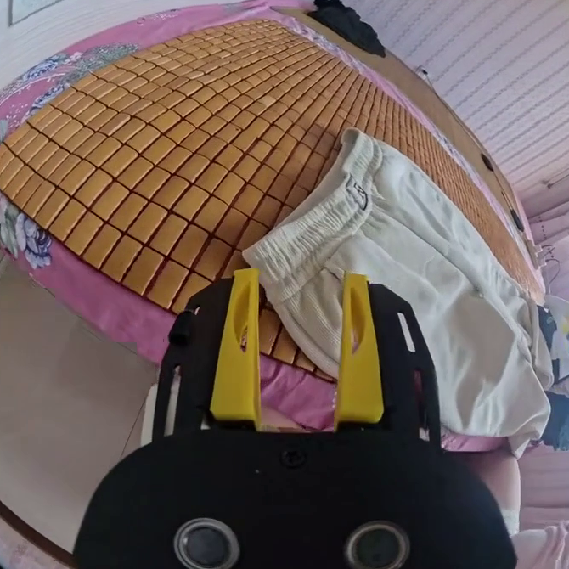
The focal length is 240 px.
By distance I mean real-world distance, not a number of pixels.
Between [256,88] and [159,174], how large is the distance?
23.0 cm

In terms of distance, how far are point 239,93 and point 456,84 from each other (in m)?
1.692

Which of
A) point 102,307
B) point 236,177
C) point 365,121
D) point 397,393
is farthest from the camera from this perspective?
point 365,121

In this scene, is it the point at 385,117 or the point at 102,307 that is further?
the point at 385,117

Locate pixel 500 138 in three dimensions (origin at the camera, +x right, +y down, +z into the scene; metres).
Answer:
(1.539, -1.038, 1.041)

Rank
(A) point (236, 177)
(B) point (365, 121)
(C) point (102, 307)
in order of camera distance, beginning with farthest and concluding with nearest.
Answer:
(B) point (365, 121), (A) point (236, 177), (C) point (102, 307)

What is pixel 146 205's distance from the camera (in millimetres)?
181

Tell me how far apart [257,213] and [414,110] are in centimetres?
80.5

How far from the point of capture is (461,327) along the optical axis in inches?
10.82

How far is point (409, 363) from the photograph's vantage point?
0.072 meters

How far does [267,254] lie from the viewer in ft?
0.640

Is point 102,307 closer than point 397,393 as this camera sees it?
No

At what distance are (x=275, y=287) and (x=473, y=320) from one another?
29.6 centimetres

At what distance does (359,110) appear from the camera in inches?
15.78

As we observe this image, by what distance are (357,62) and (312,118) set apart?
576 millimetres

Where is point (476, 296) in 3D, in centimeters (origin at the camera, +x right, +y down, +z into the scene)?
(28.6, 2.3, 28.4)

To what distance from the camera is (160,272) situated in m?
0.174

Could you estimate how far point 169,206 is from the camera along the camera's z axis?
0.189 meters

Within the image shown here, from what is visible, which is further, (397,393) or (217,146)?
(217,146)

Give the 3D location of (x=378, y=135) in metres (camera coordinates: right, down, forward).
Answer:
(0.186, -0.300, 0.398)

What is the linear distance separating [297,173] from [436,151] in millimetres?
585

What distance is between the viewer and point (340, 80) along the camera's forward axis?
42.6 centimetres

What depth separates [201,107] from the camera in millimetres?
234
